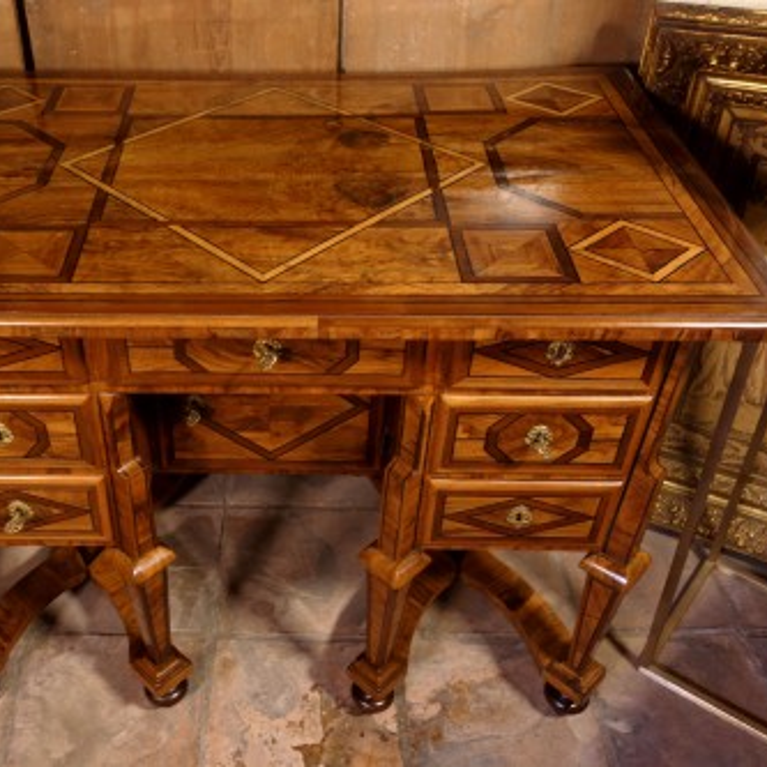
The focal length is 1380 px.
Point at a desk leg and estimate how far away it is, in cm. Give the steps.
Pixel: (397, 567)
Edge pixels: (378, 710), (420, 397)
Apparent span = √((420 − 378)² + (710 − 397)²) = 316 px
Actual span ≈ 40.4 cm
Distance = focal length × actual span ÷ apparent span = 1380 × 40.4 ÷ 316 = 176.4 cm
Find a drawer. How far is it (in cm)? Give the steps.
Pixel: (268, 360)
Edge pixels: (111, 360), (422, 360)
Apparent span = 422 − 111 = 311 px
Actual span ≈ 34.5 cm
Distance = focal length × actual span ÷ apparent span = 1380 × 34.5 ÷ 311 = 153.1 cm
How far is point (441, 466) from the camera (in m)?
1.61
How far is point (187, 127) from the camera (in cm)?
178.5
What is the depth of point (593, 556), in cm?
170.4
